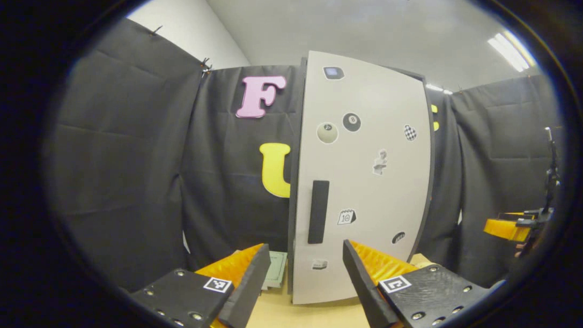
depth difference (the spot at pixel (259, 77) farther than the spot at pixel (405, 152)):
66.3 centimetres
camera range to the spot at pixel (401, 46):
155.6 centimetres
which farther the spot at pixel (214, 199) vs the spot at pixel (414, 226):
The spot at pixel (214, 199)
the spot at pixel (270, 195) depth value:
92.5 centimetres
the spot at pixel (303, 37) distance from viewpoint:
198.0 centimetres
